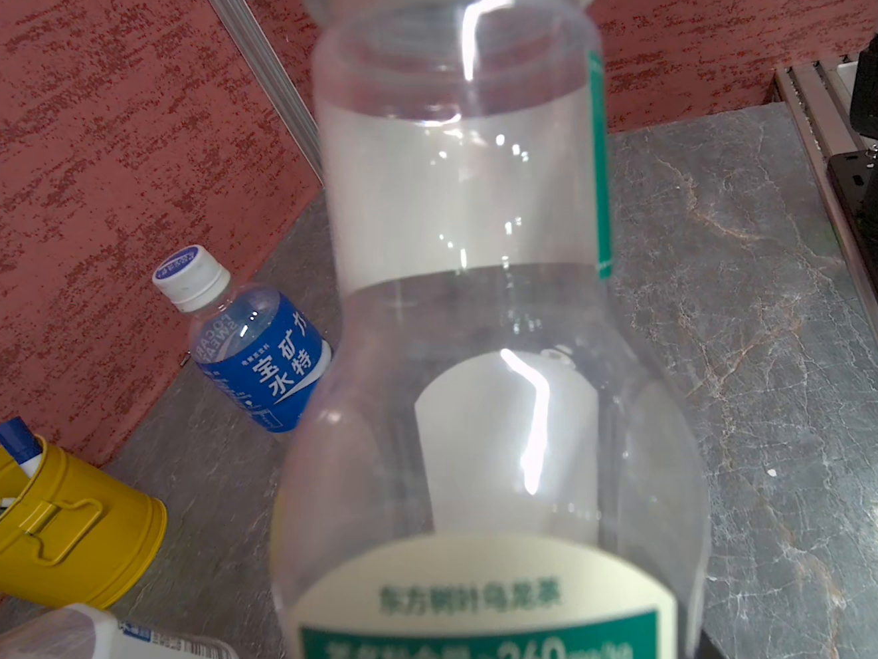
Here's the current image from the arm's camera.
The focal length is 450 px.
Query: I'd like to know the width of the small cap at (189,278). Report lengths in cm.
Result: 3.2
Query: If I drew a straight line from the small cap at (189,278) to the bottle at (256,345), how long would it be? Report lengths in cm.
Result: 4.7
